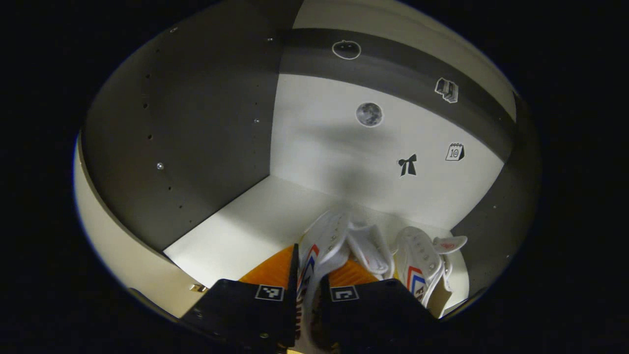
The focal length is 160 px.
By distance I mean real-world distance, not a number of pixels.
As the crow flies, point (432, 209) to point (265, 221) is 0.32 m.
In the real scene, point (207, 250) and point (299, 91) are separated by 0.29 m, point to point.
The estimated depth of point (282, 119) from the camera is 0.26 m.
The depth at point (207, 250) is 0.13 m.
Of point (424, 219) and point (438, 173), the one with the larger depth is point (424, 219).
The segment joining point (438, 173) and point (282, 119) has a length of 0.30 m.
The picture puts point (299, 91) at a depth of 0.22 m.
